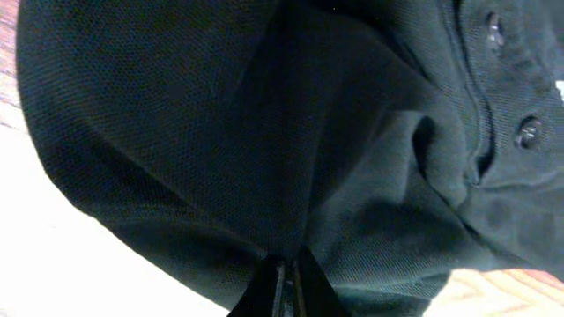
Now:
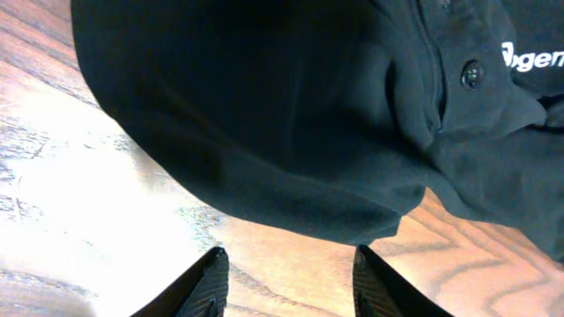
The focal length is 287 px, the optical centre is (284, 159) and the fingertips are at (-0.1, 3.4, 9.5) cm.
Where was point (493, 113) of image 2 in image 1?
[548, 174]
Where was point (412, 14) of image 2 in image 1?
[455, 58]
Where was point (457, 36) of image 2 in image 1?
[512, 87]
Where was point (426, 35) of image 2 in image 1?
[472, 86]
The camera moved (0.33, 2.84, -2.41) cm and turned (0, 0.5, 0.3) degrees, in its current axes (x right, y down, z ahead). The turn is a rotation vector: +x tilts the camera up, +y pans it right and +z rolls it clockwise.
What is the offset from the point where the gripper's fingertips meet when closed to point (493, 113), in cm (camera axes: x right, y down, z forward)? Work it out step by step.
In image 1: (548, 174)
Lens distortion: small
With the camera's turn undone = (548, 174) rotated by (0, -0.5, -0.3) degrees = (543, 173)
Disparity in y = 173 - 113 = 60 px
Pixels from centre = 173 - 159 = 14 px
Depth = (focal length × move down - pixels from centre × move ahead) / disparity = (287 × 2.84 - 14 × (-2.41)) / 60 = (815.08 - (-33.74)) / 60 = 848.82 / 60 = 14.1 cm
Right of the camera ≈ 10.4 cm
Down from the camera ≈ -2.3 cm
From the fingertips = (right, down, depth) - fingertips = (10.4, -2.3, 14.1) - (-0.1, 3.4, 9.5) = (10.5, -5.7, 4.6) cm
Between the fingers? no
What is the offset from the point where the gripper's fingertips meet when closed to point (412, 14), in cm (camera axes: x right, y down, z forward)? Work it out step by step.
In image 1: (455, 58)
Lens distortion: small
With the camera's turn undone = (455, 58) rotated by (0, -0.5, -0.3) degrees = (451, 58)
Disparity in y = 58 - 14 = 44 px
Pixels from centre = 58 - 159 = -101 px
Depth = (focal length × move down - pixels from centre × move ahead) / disparity = (287 × 2.84 - (-101) × (-2.41)) / 44 = (815.08 - 243.41) / 44 = 571.67 / 44 = 13.0 cm
Right of the camera = (x - centre x) × depth / focal length = (412 - 284) × 13.0 / 287 = 5.8 cm
Down from the camera = (y - centre y) × depth / focal length = (14 - 159) × 13.0 / 287 = -6.6 cm
From the fingertips = (right, down, depth) - fingertips = (5.8, -6.6, 13.0) - (-0.1, 3.4, 9.5) = (5.9, -10.0, 3.5) cm
Between the fingers? no
